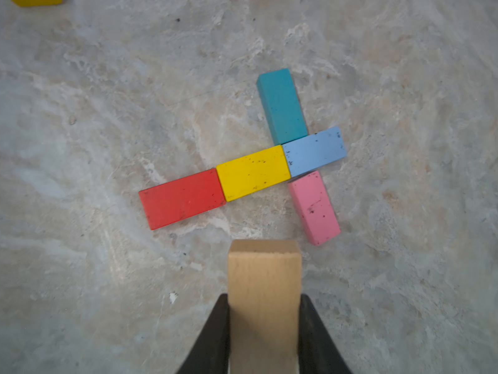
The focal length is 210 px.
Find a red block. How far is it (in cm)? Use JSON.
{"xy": [182, 197], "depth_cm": 16.6}
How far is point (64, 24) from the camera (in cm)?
16.1
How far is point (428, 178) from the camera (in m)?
0.244
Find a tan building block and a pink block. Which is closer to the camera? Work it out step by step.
Tan building block: at (264, 285), depth ≈ 8.2 cm
Pink block: at (314, 207), depth ≈ 19.3 cm
Compare the depths: 8.2 < 19.3
Answer: tan building block
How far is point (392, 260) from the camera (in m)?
0.232
